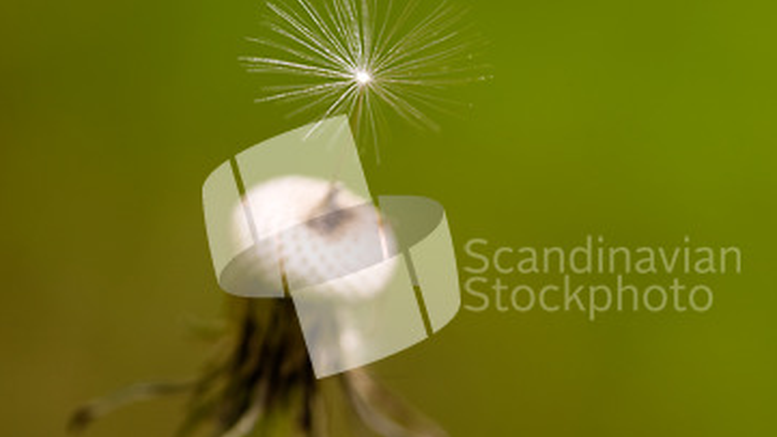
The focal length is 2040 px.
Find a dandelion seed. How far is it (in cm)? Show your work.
Pixel: (364, 48)
Edges: (250, 39), (485, 67)
Apparent span = √((485 − 250)² + (67 − 39)²) = 237 px
Actual span ≈ 1.4 cm
Distance from the camera = focal length × actual span ÷ apparent span = 2040 × 1.4 ÷ 237 = 12.1 cm
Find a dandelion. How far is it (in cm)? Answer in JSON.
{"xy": [278, 392], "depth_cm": 10.2}
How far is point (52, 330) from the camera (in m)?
0.17
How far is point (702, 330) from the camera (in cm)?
17.2
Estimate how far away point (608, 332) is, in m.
0.17
